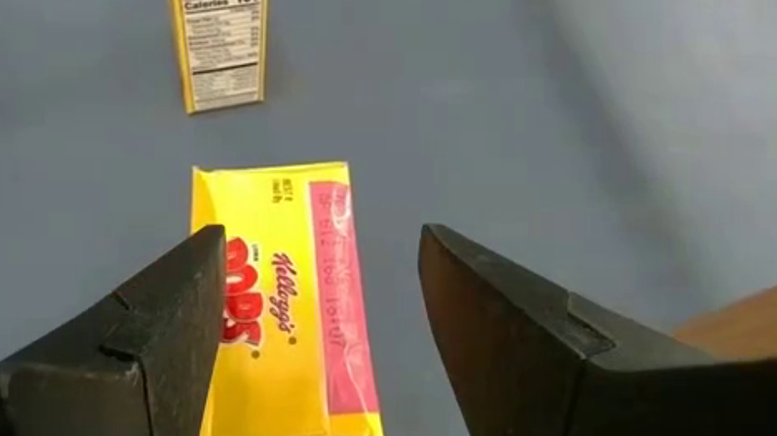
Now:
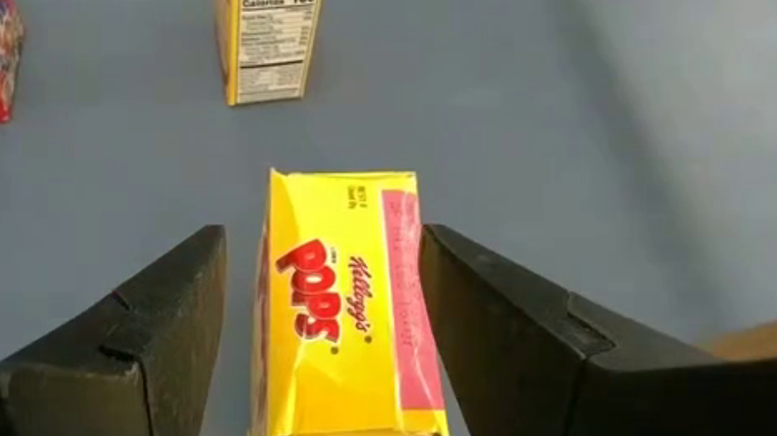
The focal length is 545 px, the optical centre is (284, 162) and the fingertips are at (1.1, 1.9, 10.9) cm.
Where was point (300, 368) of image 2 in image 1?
[218, 375]
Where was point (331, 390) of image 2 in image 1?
[252, 396]
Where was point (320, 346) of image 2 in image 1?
[239, 351]
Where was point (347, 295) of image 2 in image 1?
[270, 294]
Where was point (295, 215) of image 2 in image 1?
[215, 213]
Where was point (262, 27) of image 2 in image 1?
[208, 30]
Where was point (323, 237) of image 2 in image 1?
[245, 234]
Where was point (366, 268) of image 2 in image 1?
[291, 265]
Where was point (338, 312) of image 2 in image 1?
[260, 313]
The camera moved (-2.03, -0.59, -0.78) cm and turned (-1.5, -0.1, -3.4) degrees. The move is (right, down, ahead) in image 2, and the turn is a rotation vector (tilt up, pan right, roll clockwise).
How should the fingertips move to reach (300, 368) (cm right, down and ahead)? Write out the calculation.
In image 1: (218, 375)
Lens distortion: small
Corrected for the turn = (218, 375) rotated by (1.5, 0.1, 3.4) degrees = (208, 354)
Shift in x = 208 - 300 = -92 px
Pixels from centre = 208 - 284 = -76 px
Depth = (focal length × move right - pixels from centre × move ahead) / shift = (545 × (-2.03) - (-76) × (-0.78)) / (-92) = (-1106.35 - 59.28) / (-92) = -1165.63 / (-92) = 12.7 cm
Right of the camera = (x - centre x) × depth / focal length = (300 - 284) × 12.7 / 545 = 0.4 cm
Down from the camera = (y - centre y) × depth / focal length = (368 - 162) × 12.7 / 545 = 4.8 cm
From the fingertips = (right, down, depth) - fingertips = (0.4, 4.8, 12.7) - (1.1, 1.9, 10.9) = (-0.7, 2.9, 1.8) cm
Is that point where the fingertips would close? no
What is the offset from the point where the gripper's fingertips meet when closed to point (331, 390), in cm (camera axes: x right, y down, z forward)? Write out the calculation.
In image 1: (252, 396)
Lens distortion: small
Corrected for the turn = (252, 396) rotated by (1.5, 0.1, 3.4) degrees = (240, 377)
Shift in x = 240 - 331 = -91 px
Pixels from centre = 240 - 284 = -44 px
Depth = (focal length × move right - pixels from centre × move ahead) / shift = (545 × (-2.03) - (-44) × (-0.78)) / (-91) = (-1106.35 - 34.32) / (-91) = -1140.67 / (-91) = 12.5 cm
Right of the camera = (x - centre x) × depth / focal length = (331 - 284) × 12.5 / 545 = 1.1 cm
Down from the camera = (y - centre y) × depth / focal length = (390 - 162) × 12.5 / 545 = 5.2 cm
From the fingertips = (right, down, depth) - fingertips = (1.1, 5.2, 12.5) - (1.1, 1.9, 10.9) = (0.0, 3.3, 1.6) cm
Is that point where the fingertips would close? no
